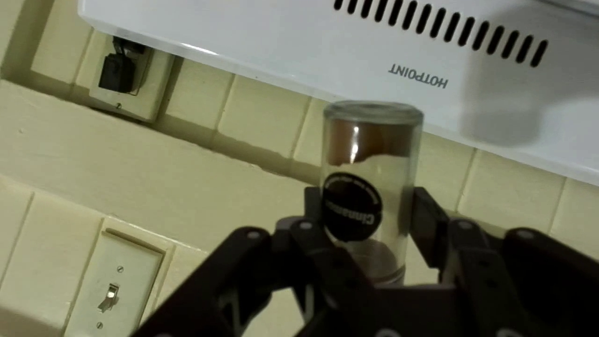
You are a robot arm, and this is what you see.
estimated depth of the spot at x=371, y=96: 10.9 in
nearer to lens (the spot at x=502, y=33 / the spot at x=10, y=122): the spot at x=502, y=33
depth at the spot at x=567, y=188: 12.2 in
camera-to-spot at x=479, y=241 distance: 4.5 in
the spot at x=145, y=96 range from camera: 13.7 in
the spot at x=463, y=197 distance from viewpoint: 12.6 in
